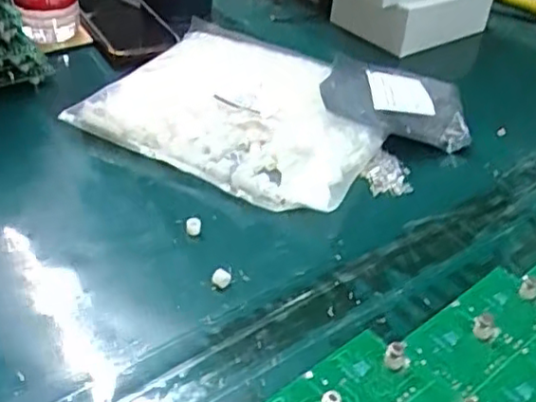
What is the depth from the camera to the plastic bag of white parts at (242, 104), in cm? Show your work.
Opposite edges: (92, 94), (341, 201)
Physical size parallel to the image plane ≈ 23.9 cm
Size in the image = √((341 - 92)² + (201 - 94)²) = 271 px
Focal length ≈ 650 px
Depth = focal length × physical size / size in the image = 650 × 23.9 / 271 = 57.3 cm
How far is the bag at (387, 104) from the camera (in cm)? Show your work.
Opposite edges: (319, 85), (471, 135)
Physical size parallel to the image plane ≈ 14.5 cm
Size in the image = √((471 - 319)² + (135 - 85)²) = 160 px
Depth = focal length × physical size / size in the image = 650 × 14.5 / 160 = 58.9 cm
